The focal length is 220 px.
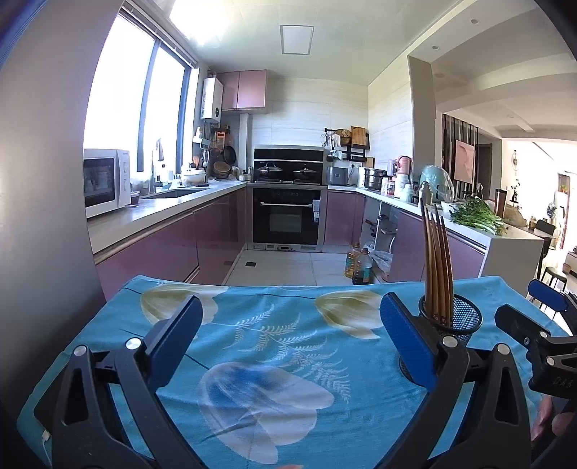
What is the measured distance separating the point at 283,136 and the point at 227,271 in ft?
6.346

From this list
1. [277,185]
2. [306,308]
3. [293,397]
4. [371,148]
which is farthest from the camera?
[371,148]

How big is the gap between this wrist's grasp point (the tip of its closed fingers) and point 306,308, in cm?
24.7

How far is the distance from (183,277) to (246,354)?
33.25 inches

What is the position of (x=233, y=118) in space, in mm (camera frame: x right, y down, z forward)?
(-778, -1554, 2667)

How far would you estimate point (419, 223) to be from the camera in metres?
1.145

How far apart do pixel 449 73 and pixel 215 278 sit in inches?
126.76

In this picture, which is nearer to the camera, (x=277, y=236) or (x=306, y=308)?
(x=306, y=308)

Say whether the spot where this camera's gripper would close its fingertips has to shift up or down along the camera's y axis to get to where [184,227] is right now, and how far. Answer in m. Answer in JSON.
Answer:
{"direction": "up", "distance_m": 0.063}

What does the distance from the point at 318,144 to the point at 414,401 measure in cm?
298.8

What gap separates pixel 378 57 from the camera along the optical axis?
5.507 ft

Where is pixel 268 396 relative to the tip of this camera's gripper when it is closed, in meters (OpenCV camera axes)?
(-0.025, 0.146, 0.067)

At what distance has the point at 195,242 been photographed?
1.137 meters

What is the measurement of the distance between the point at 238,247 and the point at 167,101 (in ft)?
5.660

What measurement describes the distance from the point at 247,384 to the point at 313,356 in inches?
3.83

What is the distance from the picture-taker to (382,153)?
93.43 inches

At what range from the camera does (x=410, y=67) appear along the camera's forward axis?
1.415 metres

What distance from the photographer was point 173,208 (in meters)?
0.858

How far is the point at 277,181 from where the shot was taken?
8.191 feet

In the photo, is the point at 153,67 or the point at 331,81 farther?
the point at 331,81

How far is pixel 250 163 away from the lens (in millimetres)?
2842

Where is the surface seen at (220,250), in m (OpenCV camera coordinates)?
(-0.538, 0.129, 1.643)

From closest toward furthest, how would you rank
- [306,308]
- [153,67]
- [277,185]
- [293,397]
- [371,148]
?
1. [293,397]
2. [306,308]
3. [153,67]
4. [277,185]
5. [371,148]

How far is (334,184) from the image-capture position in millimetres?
2539

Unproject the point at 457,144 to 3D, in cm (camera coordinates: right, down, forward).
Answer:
(275.6, -146.9, 270.7)

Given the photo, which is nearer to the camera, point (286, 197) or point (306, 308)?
point (306, 308)

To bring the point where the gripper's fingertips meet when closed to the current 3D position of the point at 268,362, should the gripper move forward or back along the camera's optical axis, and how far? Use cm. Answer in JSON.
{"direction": "forward", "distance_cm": 11.8}
